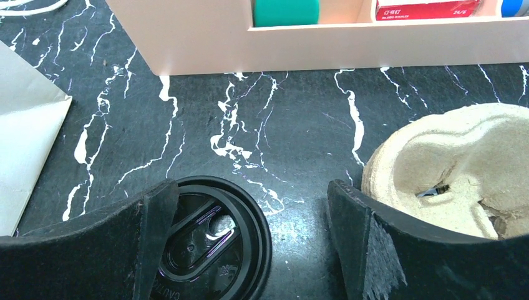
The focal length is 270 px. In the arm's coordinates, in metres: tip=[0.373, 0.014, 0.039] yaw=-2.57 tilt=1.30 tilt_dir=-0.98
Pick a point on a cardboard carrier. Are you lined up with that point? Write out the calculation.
Cardboard carrier: at (195, 37)
Spot straight below the gripper: (254, 195)
Gap right in the image ≈ -0.037 m
Gap up in the image ≈ 0.099 m
Image right, in the arm's axes = (cos(yaw), sin(yaw)) = (cos(-2.57), sin(-2.57)) = (-0.841, -0.541)
Image up, in the arm's axes = (-sin(yaw), cos(yaw)) = (0.541, -0.841)
Move = gap right × image right + gap up × image up = -0.037 × (-0.841, -0.541) + 0.099 × (0.541, -0.841) = (0.085, -0.063) m
New position = tip + move = (0.373, 0.014) + (0.085, -0.063) = (0.458, -0.049) m
Length of the move = √(0.085² + (-0.063)²) = 0.106 m
Lined up (within 0.02 m)? 0.106 ≥ 0.02, so no
